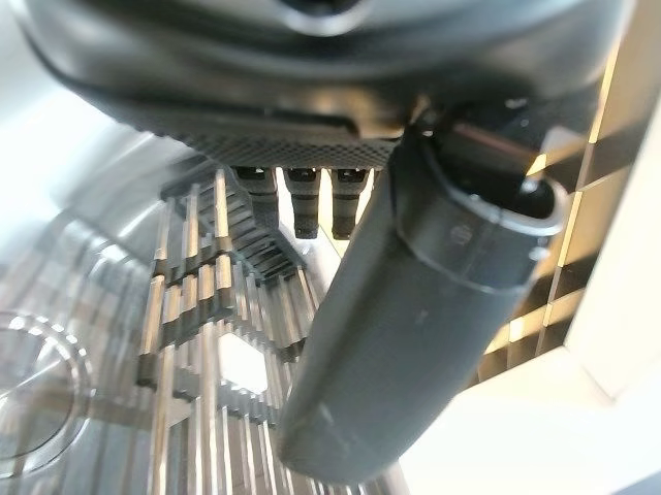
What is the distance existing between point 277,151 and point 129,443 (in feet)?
1.16

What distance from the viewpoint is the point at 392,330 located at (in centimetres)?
5.7

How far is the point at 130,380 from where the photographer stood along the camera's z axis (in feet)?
1.07

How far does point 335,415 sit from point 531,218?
2.17 inches

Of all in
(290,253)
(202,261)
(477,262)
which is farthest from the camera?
(290,253)

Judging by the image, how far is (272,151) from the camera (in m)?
0.07

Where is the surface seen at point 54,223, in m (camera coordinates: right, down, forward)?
(-0.311, -0.041, 0.337)

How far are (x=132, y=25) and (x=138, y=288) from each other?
1.367 feet

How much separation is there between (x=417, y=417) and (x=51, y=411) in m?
0.33

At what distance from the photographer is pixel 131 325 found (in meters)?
0.36

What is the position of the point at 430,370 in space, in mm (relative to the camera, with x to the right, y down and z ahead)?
(16, 21, 60)

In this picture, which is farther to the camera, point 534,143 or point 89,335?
point 89,335

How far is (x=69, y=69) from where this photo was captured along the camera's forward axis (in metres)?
0.05

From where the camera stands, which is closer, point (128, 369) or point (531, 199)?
point (531, 199)

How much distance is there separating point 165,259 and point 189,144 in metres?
0.23

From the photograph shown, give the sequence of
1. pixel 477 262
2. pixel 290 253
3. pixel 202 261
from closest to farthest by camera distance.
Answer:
pixel 477 262 → pixel 202 261 → pixel 290 253

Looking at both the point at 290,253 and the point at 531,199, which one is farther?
the point at 290,253

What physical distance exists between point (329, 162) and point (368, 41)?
0.112 ft

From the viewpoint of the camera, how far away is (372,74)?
0.05 metres

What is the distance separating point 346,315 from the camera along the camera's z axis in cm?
6.1

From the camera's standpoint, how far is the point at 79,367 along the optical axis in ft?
0.95

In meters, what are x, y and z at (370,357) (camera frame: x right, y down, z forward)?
(0.005, 0.019, 0.061)

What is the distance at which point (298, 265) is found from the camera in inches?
18.10
